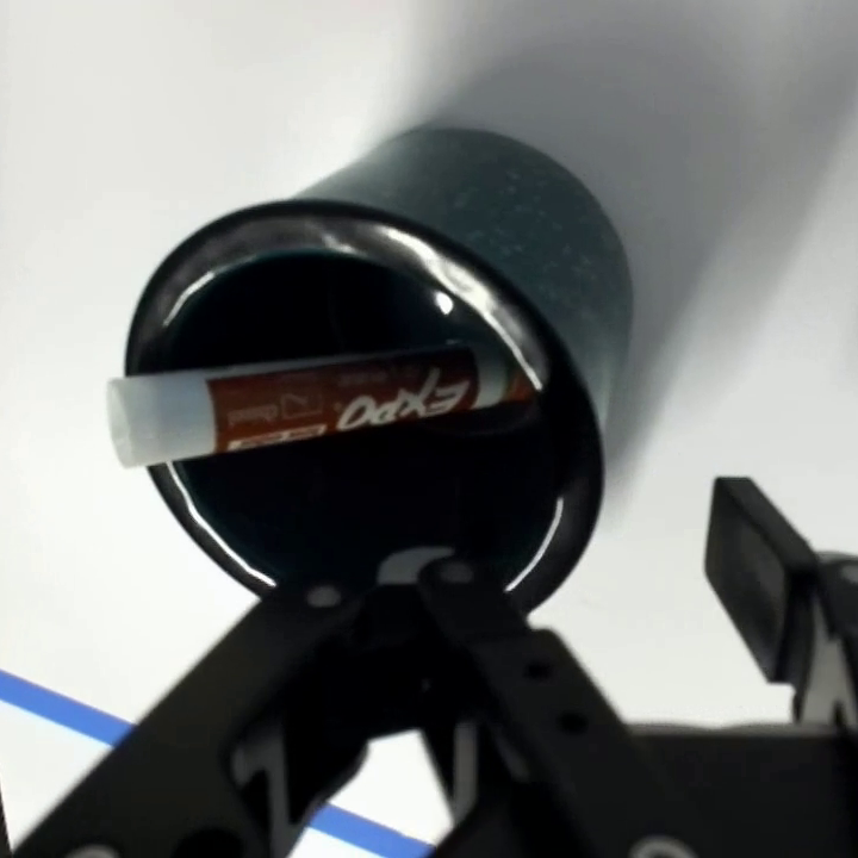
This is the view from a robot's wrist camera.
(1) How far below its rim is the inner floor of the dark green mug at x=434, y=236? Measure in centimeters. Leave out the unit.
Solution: 9
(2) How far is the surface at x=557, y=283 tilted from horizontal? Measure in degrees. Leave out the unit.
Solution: 85
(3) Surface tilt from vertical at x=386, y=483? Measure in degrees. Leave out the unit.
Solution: 6
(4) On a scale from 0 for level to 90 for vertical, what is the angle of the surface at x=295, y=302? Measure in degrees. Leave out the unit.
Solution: 87
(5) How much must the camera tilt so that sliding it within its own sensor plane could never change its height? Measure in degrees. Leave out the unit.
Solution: 35
